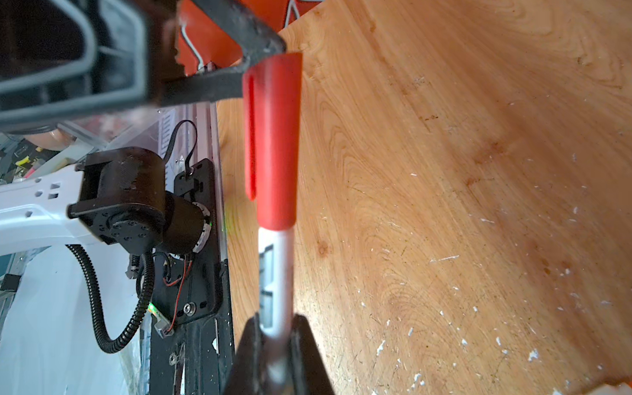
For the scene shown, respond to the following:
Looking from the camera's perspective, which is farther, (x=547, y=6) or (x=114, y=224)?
(x=547, y=6)

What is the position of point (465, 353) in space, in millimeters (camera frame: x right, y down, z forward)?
(103, 101, 235)

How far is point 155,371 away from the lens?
328mm

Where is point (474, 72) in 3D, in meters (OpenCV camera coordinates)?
(0.154, -0.117, 0.301)

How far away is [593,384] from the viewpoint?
209mm

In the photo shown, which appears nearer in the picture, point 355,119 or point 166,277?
point 355,119

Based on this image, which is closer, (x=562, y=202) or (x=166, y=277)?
(x=562, y=202)

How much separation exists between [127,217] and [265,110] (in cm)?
24.3

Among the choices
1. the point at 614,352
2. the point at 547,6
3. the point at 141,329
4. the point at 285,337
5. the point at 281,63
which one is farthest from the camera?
the point at 141,329

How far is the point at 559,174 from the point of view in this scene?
0.25 m

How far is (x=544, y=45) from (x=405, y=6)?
0.16m

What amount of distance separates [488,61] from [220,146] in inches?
13.24

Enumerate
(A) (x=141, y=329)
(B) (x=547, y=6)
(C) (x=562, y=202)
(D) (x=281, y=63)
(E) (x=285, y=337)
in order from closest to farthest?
1. (D) (x=281, y=63)
2. (E) (x=285, y=337)
3. (C) (x=562, y=202)
4. (B) (x=547, y=6)
5. (A) (x=141, y=329)

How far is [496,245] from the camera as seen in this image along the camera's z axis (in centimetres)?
24.9

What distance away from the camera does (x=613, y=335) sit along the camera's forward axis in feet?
0.70

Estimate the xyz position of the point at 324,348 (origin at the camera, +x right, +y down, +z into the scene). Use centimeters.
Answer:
(0.4, 12.1, 27.0)

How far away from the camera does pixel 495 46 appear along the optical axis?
11.87 inches

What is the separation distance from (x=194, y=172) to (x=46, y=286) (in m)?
0.36

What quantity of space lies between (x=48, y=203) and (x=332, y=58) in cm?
35.3

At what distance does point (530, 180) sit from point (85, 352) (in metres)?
0.55

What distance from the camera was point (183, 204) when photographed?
331 millimetres

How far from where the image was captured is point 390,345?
25.3cm

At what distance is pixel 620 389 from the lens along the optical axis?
0.20m
